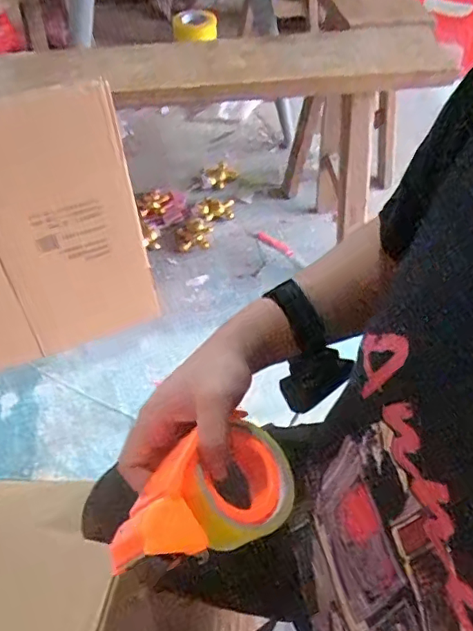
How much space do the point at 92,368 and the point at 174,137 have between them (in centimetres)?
78.2

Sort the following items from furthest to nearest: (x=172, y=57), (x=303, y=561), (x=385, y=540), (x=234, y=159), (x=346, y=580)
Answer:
1. (x=234, y=159)
2. (x=172, y=57)
3. (x=303, y=561)
4. (x=346, y=580)
5. (x=385, y=540)

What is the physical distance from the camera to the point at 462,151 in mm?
376

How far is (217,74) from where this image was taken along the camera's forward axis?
3.158 feet

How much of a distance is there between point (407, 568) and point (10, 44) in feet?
5.550

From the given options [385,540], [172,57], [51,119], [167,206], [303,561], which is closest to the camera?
[385,540]

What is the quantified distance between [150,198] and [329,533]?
3.904ft

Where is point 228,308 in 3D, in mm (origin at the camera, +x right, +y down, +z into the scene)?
(-19, -15, 1240)

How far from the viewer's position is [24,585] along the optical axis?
16.78 inches

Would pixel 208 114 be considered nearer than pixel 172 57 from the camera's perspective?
No

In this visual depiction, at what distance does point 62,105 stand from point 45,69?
11.4 centimetres

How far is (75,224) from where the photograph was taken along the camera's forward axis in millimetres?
1025

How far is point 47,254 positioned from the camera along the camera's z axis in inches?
41.58

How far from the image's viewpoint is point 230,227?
1.400 m

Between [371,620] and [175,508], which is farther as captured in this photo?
[175,508]

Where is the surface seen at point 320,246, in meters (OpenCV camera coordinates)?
(0.205, -0.167, 1.325)

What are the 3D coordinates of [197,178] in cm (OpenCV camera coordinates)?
(-11.0, -38.1, 152.6)

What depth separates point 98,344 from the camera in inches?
45.41

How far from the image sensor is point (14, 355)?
3.847ft

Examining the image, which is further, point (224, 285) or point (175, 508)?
point (224, 285)

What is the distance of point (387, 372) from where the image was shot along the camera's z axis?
11.32 inches

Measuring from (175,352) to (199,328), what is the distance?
8.4 cm

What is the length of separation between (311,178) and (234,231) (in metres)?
0.266
